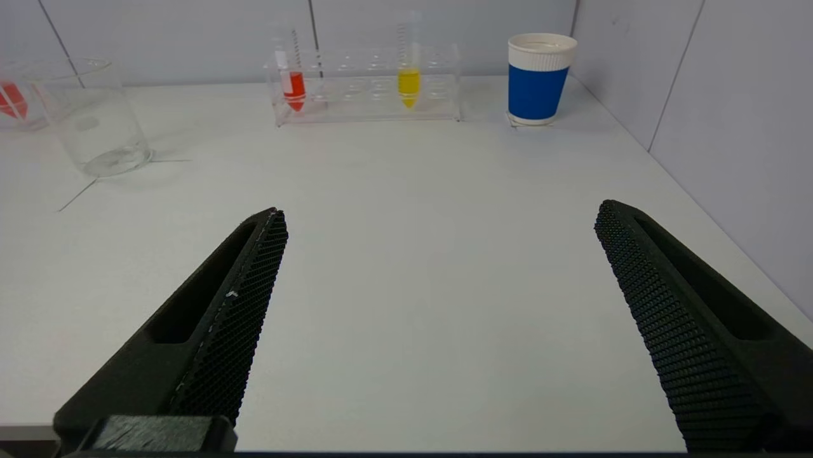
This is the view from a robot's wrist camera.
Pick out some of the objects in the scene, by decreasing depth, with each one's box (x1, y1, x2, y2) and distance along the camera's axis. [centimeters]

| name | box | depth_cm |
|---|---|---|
| test tube | [397, 11, 420, 109] | 64.1 |
| clear test tube rack | [265, 44, 461, 127] | 63.5 |
| test tube | [274, 26, 306, 112] | 51.1 |
| blue paper cup | [508, 33, 577, 125] | 45.1 |
| clear glass beaker | [25, 58, 152, 177] | 39.9 |

